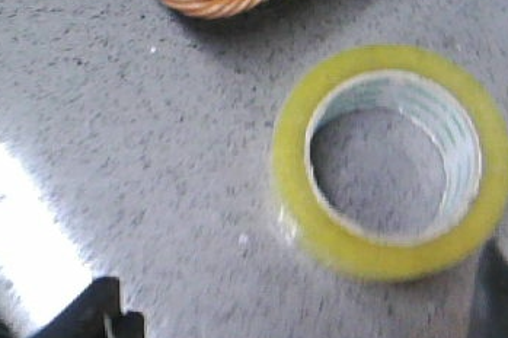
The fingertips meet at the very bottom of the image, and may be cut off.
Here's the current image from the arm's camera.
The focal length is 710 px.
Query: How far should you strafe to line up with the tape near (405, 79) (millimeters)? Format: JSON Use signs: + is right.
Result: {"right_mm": 50}
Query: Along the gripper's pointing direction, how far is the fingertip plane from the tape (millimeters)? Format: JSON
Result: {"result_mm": 229}
